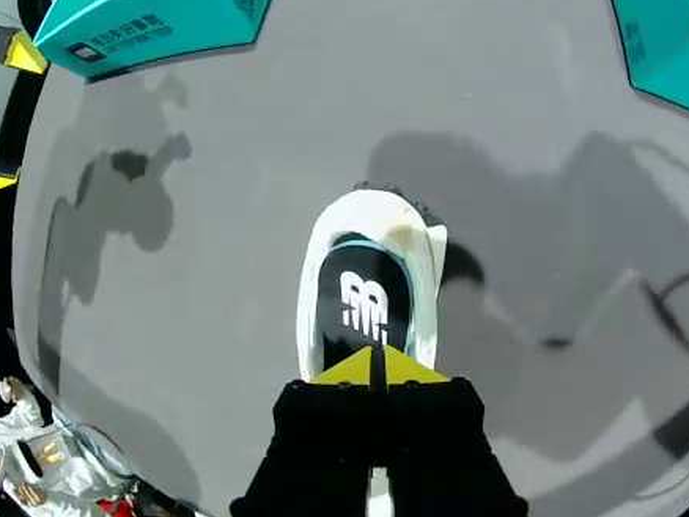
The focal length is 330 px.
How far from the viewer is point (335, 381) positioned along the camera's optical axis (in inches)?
3.81

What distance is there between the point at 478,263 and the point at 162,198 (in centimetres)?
32.5

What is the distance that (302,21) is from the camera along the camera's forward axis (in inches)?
11.07

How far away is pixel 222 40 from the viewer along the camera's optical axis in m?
0.289

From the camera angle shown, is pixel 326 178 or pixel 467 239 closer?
pixel 467 239

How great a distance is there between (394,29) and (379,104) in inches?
3.33

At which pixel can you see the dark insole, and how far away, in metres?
[364, 307], 0.200 metres

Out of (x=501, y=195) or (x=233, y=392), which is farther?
(x=233, y=392)

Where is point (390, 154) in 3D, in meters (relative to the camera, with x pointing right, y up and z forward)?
(0.038, 0.086, 0.264)

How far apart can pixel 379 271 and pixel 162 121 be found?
32.1cm

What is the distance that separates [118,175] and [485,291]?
1.429 feet

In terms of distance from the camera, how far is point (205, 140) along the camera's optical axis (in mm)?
310

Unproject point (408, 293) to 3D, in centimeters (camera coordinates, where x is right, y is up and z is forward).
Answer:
(3.4, -1.9, 17.9)

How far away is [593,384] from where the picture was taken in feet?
0.739

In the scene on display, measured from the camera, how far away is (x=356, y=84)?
0.269 meters

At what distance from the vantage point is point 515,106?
236mm

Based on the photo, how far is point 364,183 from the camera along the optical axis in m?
0.270
